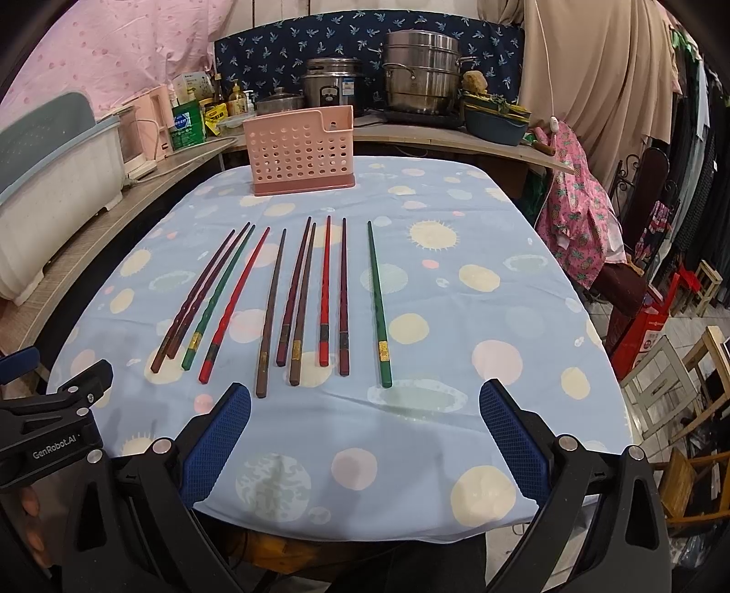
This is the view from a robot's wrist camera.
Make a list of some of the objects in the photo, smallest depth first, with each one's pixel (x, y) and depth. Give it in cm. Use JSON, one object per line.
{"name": "brown chopstick", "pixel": [261, 382], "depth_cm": 20.3}
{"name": "red chopstick", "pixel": [207, 366], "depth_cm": 21.0}
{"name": "brown chopstick", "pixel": [295, 368], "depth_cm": 21.2}
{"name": "green chopstick", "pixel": [385, 371], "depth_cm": 21.3}
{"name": "red chopstick", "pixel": [344, 357], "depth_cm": 22.1}
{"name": "red chopstick", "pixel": [172, 348], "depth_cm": 22.3}
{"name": "red chopstick", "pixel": [283, 345], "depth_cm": 22.6}
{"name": "green chopstick", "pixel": [196, 338], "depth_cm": 23.1}
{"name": "red chopstick", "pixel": [324, 337], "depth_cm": 23.3}
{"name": "pink plastic basket", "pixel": [310, 149], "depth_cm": 41.4}
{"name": "pink floral garment", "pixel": [572, 222], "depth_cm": 76.1}
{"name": "silver rice cooker", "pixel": [329, 81], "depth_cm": 76.6}

